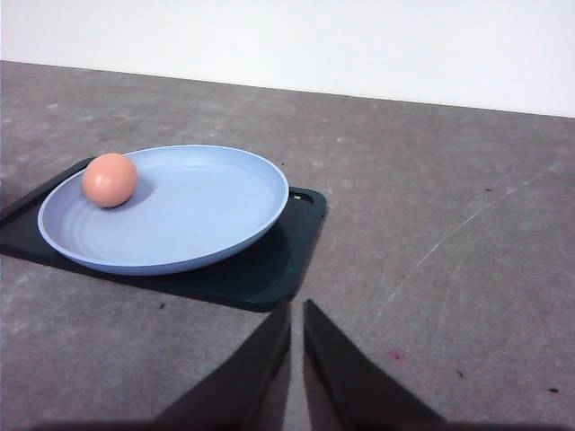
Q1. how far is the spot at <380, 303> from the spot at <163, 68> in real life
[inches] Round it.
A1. 25

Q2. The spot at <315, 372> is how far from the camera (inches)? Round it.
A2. 4

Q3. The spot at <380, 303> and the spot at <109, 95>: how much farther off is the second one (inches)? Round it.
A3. 14

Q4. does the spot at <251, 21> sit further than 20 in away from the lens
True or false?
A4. true

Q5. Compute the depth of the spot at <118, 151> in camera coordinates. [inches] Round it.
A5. 19

